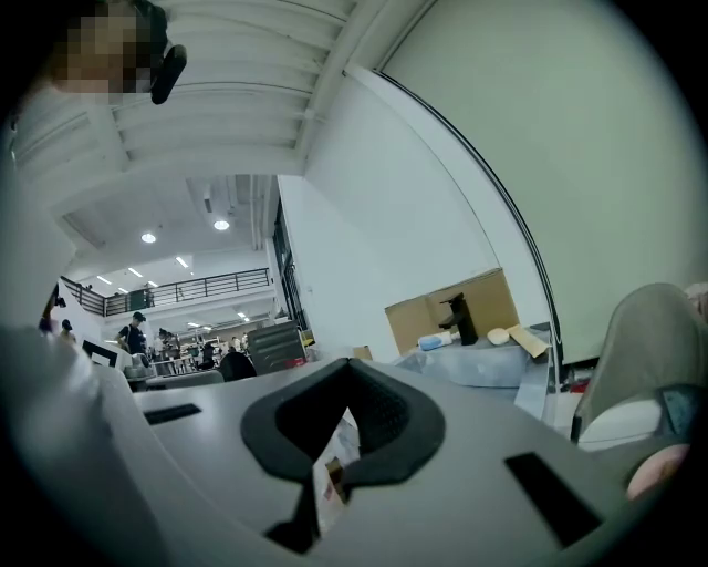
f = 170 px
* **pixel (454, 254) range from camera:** 575 millimeters.
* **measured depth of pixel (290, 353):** 1426 millimeters.
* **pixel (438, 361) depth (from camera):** 515 millimeters.
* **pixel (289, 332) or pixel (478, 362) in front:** Pixel (478, 362).
